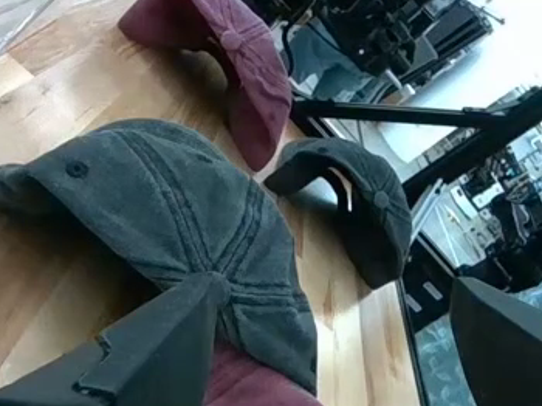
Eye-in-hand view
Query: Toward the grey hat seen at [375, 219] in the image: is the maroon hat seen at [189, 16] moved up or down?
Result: down
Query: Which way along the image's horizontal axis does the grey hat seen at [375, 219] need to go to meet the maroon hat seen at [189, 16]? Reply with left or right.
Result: left
